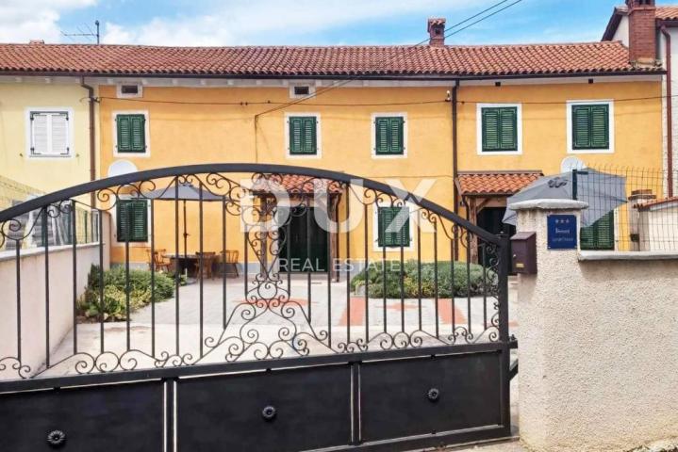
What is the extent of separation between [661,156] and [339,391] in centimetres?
1747

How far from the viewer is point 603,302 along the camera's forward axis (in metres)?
4.34

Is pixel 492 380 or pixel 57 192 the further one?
pixel 492 380

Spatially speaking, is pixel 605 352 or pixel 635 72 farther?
pixel 635 72

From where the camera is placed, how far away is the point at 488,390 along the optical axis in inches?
178

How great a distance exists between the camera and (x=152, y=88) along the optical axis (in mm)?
18078

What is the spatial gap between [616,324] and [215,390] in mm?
2977

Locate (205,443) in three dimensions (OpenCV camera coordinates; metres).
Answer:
(-0.88, 1.44, 3.84)

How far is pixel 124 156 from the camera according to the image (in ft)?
59.5

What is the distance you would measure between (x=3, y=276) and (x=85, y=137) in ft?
46.0

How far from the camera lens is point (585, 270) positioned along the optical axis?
4.30 m

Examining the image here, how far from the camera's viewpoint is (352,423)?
4164 mm

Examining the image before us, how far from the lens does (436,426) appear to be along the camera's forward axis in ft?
14.4

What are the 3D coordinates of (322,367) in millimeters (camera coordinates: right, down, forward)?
(-120, 1002, 4102)

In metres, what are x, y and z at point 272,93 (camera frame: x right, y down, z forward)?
(-2.10, -4.16, 18.25)

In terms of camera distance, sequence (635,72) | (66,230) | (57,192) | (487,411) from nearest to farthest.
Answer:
(57,192) → (487,411) → (66,230) → (635,72)

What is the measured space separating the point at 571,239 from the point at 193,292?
12.1 meters

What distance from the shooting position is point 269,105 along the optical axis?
18281 mm

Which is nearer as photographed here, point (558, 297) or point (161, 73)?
point (558, 297)

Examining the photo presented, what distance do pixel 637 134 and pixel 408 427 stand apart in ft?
55.0

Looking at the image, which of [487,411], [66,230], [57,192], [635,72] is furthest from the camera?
[635,72]

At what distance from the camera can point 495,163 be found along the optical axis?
1823cm

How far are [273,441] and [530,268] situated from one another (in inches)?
87.1
